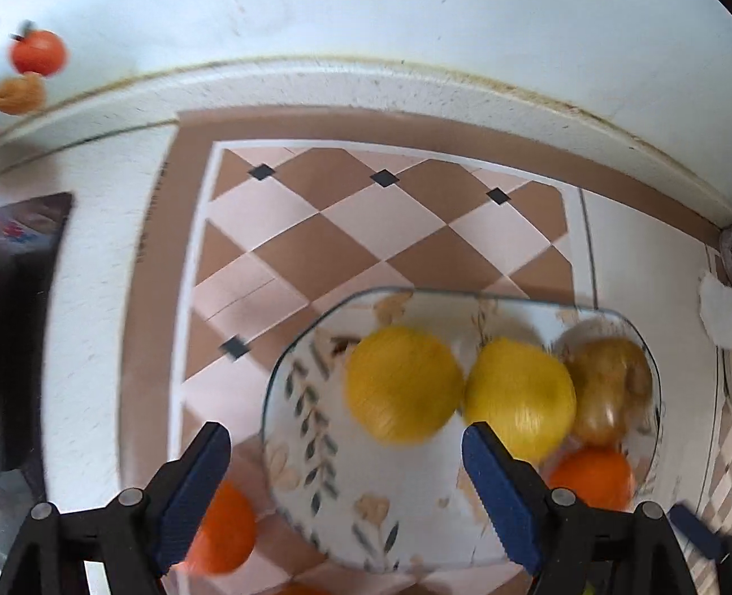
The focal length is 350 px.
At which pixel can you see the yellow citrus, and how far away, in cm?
(402, 382), 13.9 cm

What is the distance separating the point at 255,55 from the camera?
0.19 metres

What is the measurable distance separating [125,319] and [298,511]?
16.6 centimetres

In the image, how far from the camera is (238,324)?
198 millimetres

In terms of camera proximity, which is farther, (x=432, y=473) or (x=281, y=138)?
(x=281, y=138)

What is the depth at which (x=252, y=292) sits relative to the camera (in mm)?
203

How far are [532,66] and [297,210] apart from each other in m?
0.20

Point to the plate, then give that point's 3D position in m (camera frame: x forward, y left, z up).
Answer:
(371, 490), at (0.176, -0.004, -0.109)

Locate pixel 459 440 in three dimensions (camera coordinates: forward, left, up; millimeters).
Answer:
(187, -56, -83)

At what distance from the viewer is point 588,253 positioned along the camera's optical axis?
230 millimetres

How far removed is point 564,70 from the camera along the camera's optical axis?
0.17m

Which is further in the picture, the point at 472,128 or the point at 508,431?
the point at 472,128

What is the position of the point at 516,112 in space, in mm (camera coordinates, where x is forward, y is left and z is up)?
(218, -115, 141)

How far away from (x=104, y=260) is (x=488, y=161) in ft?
0.96

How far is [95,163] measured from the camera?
0.706 feet

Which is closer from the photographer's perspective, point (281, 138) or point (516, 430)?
point (516, 430)

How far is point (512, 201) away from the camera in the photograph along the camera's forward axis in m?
0.23

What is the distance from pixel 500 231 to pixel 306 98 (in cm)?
16.8

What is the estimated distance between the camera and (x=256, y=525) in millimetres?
173
